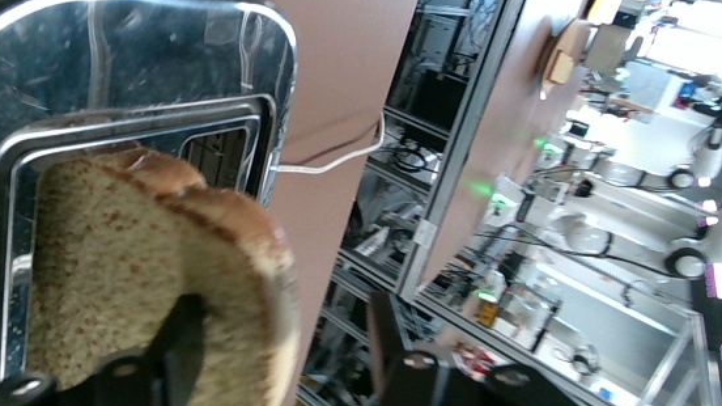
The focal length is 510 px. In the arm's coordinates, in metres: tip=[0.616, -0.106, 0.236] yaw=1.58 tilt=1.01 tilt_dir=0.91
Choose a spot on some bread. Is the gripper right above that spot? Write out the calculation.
Bread: at (148, 301)
Where the gripper would land: (286, 316)
Offset right in the picture: about -0.027 m
Offset up in the picture: about 0.007 m
Picture right, in the arm's axes = (cos(yaw), sin(yaw)) = (cos(1.58), sin(1.58)) = (-0.009, 1.000)
Picture up, in the arm's axes = (-sin(yaw), cos(yaw)) = (-1.000, -0.009)
Move = offset right * picture right + offset up * picture up = -0.027 * (-0.009, 1.000) + 0.007 * (-1.000, -0.009) = (-0.007, -0.027) m
New position = tip + move = (0.616, -0.106) + (-0.007, -0.027) = (0.609, -0.133) m
Length of the move = sqrt((-0.007)^2 + (-0.027)^2) = 0.028 m
Lined up (within 0.02 m)? 0.028 >= 0.02, so no
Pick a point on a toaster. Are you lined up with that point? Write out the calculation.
Toaster: at (96, 77)
Where the gripper would land: (286, 316)
Offset right in the picture: about -0.010 m
Offset up in the picture: about 0.075 m
Picture right, in the arm's axes = (cos(yaw), sin(yaw)) = (cos(1.58), sin(1.58)) = (-0.009, 1.000)
Picture up, in the arm's axes = (-sin(yaw), cos(yaw)) = (-1.000, -0.009)
Move = offset right * picture right + offset up * picture up = -0.010 * (-0.009, 1.000) + 0.075 * (-1.000, -0.009) = (-0.075, -0.011) m
New position = tip + move = (0.616, -0.106) + (-0.075, -0.011) = (0.541, -0.117) m
Length of the move = sqrt((-0.075)^2 + (-0.011)^2) = 0.076 m
Lined up (within 0.02 m)? 0.076 >= 0.02, so no
